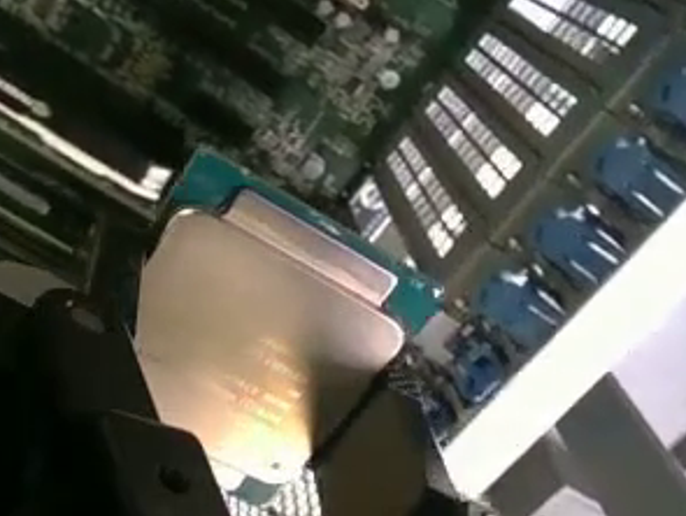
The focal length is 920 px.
Let me know the depth of the chip at (259, 361). (Unit: cm)
Answer: 14.4 centimeters.
Depth-wise, the surface at (596, 161) or the surface at (91, 61): which comes first?
Answer: The surface at (596, 161), it seems.
distance from camera to the surface at (331, 268) in cm?
Answer: 13.9 centimeters.
